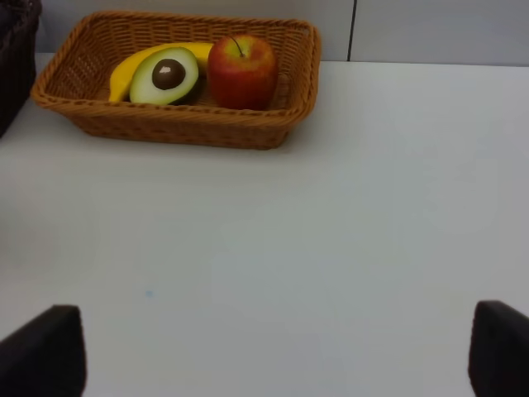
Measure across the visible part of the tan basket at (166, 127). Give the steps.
True size ≈ 30.0 cm
Edge pixels: (41, 72), (317, 86)
Apparent size = √((317 - 41)² + (86 - 72)²) = 276 px
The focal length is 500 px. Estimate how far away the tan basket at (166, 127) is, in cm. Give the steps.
Distance from the camera = focal length · true size / apparent size = 500 · 30.0 / 276 = 54.3 cm
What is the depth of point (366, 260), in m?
0.475
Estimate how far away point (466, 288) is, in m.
0.457
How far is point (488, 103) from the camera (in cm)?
64.5
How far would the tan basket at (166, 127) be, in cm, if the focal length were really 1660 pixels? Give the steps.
Distance from the camera = focal length · true size / apparent size = 1660 · 30.0 / 276 = 180.4 cm
